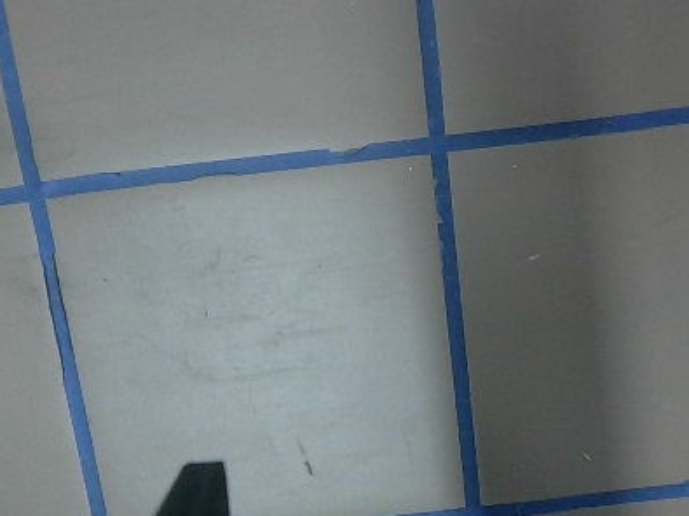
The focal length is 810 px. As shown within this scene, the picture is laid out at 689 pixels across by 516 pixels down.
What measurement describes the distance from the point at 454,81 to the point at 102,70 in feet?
0.658

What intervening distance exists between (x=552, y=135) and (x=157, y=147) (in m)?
0.229

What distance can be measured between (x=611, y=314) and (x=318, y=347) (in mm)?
179

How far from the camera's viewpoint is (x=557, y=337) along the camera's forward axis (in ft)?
1.583

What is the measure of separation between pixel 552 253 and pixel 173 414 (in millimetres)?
249

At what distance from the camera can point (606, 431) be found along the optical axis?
48.8 cm

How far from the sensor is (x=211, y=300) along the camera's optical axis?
0.489 meters

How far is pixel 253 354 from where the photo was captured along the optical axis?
1.614ft

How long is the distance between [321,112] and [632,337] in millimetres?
230

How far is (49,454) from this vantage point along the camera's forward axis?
50.5 centimetres

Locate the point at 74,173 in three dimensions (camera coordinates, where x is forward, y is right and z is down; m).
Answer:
(0.483, -0.156, -0.049)

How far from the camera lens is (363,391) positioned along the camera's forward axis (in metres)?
0.491

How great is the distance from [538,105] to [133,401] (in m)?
0.300

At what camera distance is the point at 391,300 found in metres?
0.484

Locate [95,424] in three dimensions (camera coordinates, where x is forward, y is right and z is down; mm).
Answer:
(502, -151, 101)

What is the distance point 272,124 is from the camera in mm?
473

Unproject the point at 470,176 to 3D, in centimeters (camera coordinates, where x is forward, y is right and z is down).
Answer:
(47.4, 7.4, -4.8)

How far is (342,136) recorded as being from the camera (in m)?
0.472
